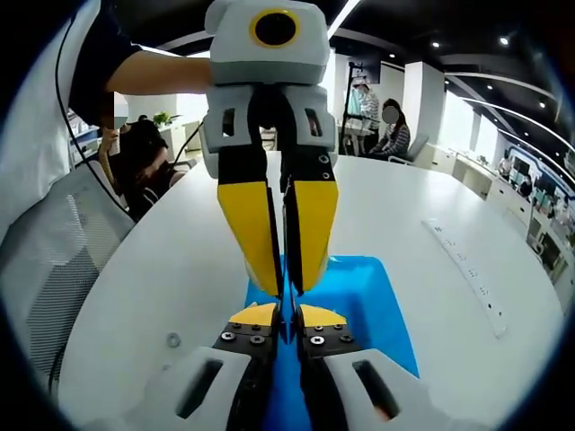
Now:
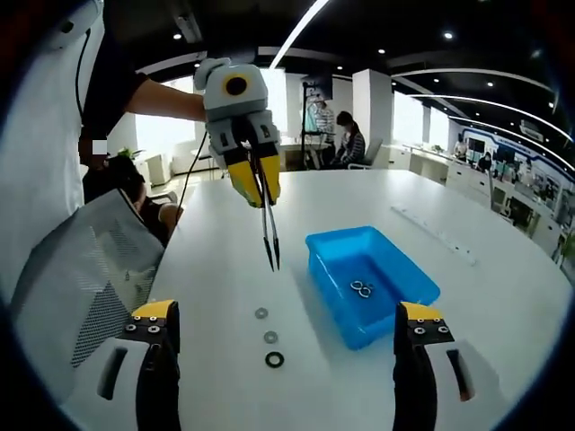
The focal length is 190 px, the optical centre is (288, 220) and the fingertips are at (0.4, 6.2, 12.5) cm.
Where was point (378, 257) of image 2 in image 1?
[370, 305]
